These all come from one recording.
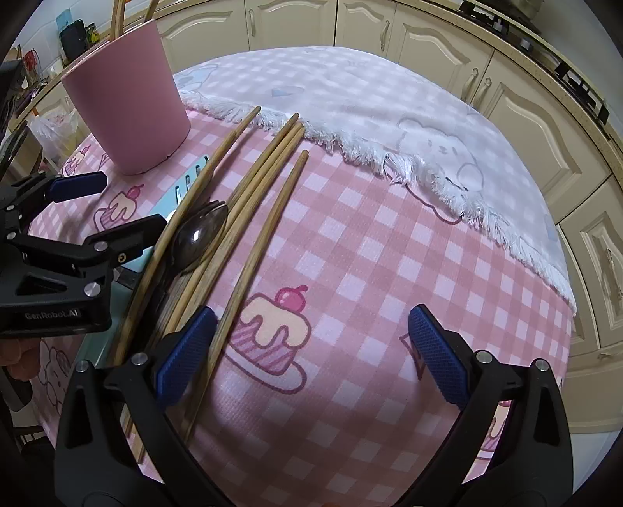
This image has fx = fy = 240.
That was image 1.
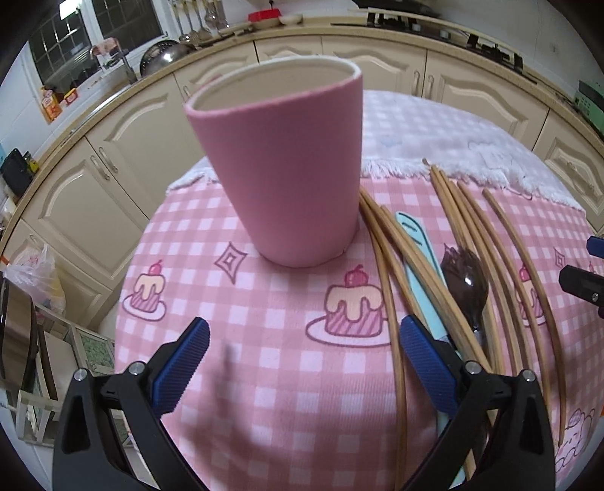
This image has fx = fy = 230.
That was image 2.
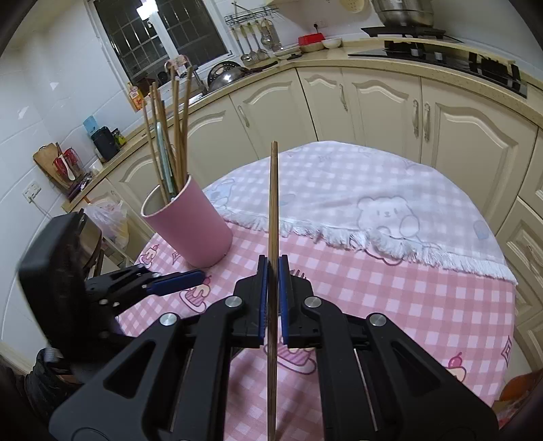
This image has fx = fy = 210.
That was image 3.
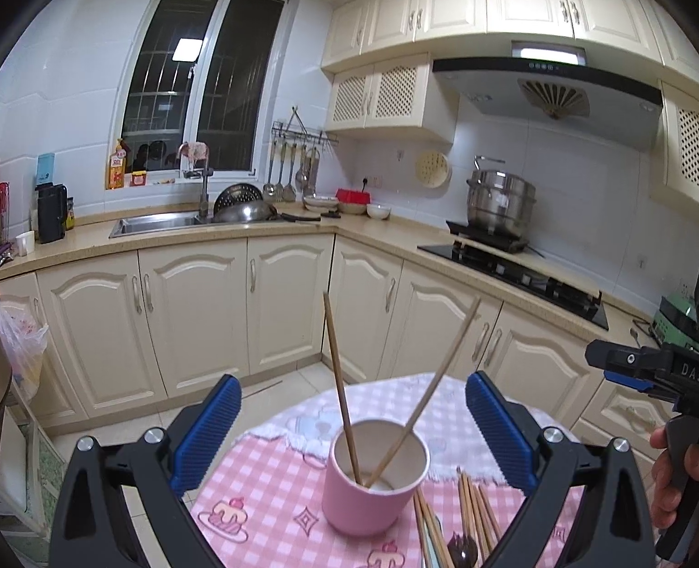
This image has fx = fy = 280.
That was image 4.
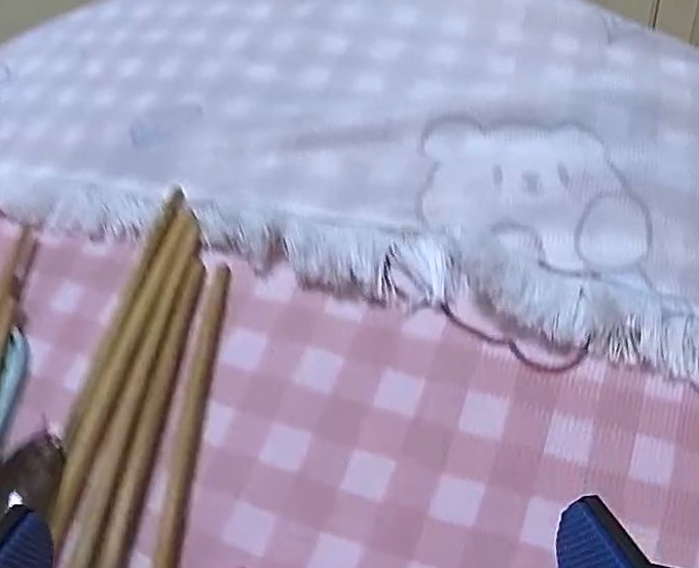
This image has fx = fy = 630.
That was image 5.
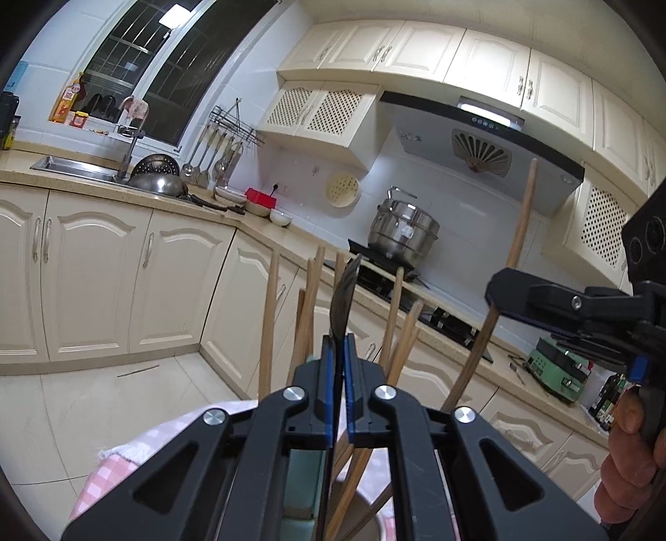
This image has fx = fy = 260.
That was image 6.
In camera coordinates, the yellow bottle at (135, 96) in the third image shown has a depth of 1199mm.
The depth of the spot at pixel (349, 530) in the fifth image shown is 154mm.
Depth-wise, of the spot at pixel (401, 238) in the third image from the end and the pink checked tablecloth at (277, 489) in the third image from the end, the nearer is the pink checked tablecloth at (277, 489) in the third image from the end.
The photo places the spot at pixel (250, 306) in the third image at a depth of 80mm.
